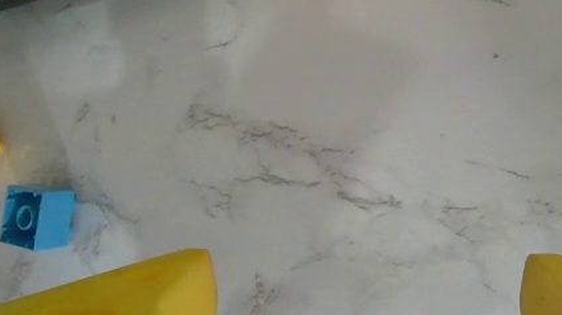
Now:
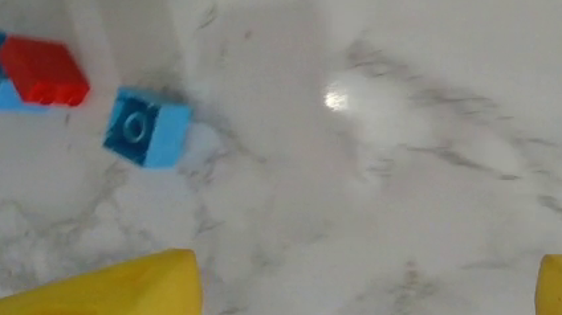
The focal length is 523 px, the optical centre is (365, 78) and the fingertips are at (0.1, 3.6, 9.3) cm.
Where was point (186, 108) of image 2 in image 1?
[71, 192]
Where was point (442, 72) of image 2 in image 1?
[255, 114]
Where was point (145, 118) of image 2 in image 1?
[32, 207]
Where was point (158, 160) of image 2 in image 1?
[49, 243]
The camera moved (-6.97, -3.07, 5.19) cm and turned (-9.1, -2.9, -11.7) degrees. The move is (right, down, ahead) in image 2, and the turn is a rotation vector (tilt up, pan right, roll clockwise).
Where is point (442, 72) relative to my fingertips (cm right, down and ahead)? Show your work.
In image 1: (255, 114)
Lens distortion: small
Without the rotation = (255, 114) rotated by (9.1, 2.9, 11.7) degrees = (285, 11)
Disparity in x = 285 - 442 = -157 px
Pixels from centre = 285 - 365 = -80 px
Depth = (focal length * move right - pixels from centre * move ahead) / disparity = (523 * (-6.97) - (-80) * 5.19) / (-157) = (-3645.31 - (-415.2)) / (-157) = -3230.11 / (-157) = 20.6 cm
Right of the camera = (x - centre x) * depth / focal length = (442 - 365) * 20.6 / 523 = 3.0 cm
Down from the camera = (y - centre y) * depth / focal length = (72 - 78) * 20.6 / 523 = -0.2 cm
Offset = (right, down, depth) - fingertips = (3.0, -0.2, 20.6) - (0.1, 3.6, 9.3) = (2.9, -3.8, 11.3) cm
Between the fingers? no
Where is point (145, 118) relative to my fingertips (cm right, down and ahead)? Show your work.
In image 1: (32, 207)
Lens distortion: small
Without the rotation = (32, 207) rotated by (9.1, 2.9, 11.7) degrees = (63, 56)
Disparity in x = 63 - 145 = -82 px
Pixels from centre = 63 - 365 = -302 px
Depth = (focal length * move right - pixels from centre * move ahead) / disparity = (523 * (-6.97) - (-302) * 5.19) / (-82) = (-3645.31 - (-1567.38)) / (-82) = -2077.93 / (-82) = 25.3 cm
Right of the camera = (x - centre x) * depth / focal length = (145 - 365) * 25.3 / 523 = -10.6 cm
Down from the camera = (y - centre y) * depth / focal length = (118 - 78) * 25.3 / 523 = 1.9 cm
Offset = (right, down, depth) - fingertips = (-10.6, 1.9, 25.3) - (0.1, 3.6, 9.3) = (-10.7, -1.7, 16.0) cm
Between the fingers? no
